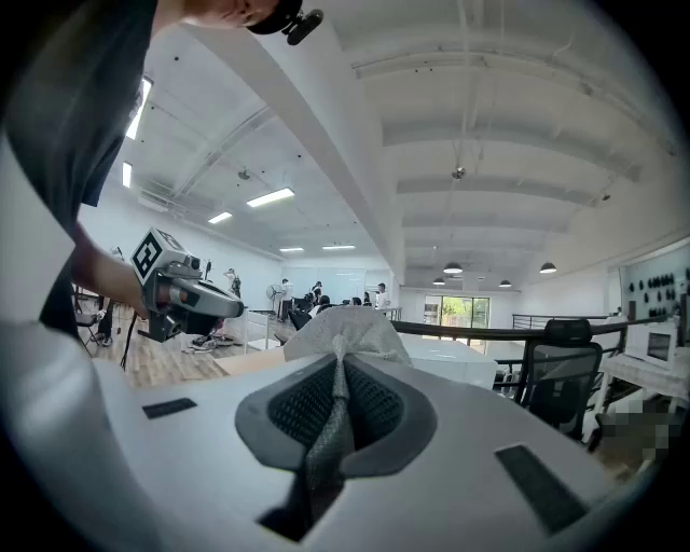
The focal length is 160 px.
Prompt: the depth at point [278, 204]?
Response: Approx. 4.36 m.

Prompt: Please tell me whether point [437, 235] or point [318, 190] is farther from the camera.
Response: Point [437, 235].

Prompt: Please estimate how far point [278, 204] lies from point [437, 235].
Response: Approx. 4.97 m.

